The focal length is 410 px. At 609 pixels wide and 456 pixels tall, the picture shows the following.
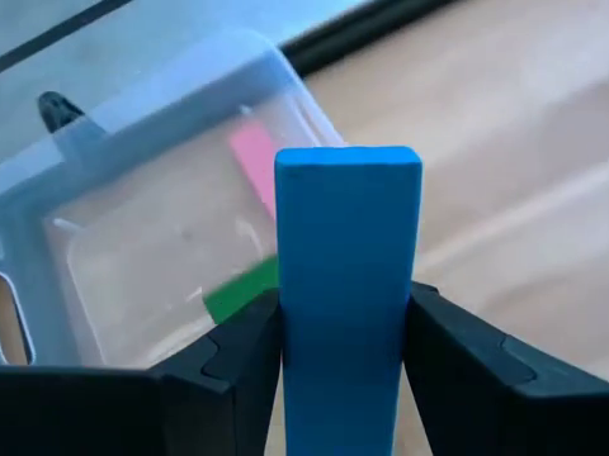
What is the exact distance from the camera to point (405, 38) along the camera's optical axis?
0.293 metres

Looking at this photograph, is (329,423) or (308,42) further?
(308,42)

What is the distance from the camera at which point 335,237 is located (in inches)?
3.28

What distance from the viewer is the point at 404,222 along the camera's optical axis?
8.3cm

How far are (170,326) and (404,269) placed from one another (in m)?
0.209

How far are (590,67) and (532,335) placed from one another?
17.7 cm

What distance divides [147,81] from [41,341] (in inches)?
6.71

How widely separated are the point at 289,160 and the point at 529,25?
284 millimetres

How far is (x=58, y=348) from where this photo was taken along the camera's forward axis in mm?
250

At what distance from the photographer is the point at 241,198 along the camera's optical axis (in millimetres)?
275

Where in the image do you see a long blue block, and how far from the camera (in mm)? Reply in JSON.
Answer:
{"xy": [347, 272], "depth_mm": 86}

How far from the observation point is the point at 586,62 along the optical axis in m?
0.272

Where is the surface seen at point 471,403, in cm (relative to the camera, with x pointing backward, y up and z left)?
(-6.7, -2.8, -2.7)

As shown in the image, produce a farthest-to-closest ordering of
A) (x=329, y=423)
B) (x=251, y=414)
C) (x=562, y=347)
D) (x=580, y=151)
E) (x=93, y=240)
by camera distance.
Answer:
(x=93, y=240) > (x=580, y=151) > (x=562, y=347) > (x=329, y=423) > (x=251, y=414)

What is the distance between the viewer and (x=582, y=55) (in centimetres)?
27.3

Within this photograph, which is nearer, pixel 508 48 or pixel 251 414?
pixel 251 414

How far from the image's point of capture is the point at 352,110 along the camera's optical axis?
0.929 ft

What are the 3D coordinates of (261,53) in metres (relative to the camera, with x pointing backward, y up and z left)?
(-0.216, 0.092, 0.023)
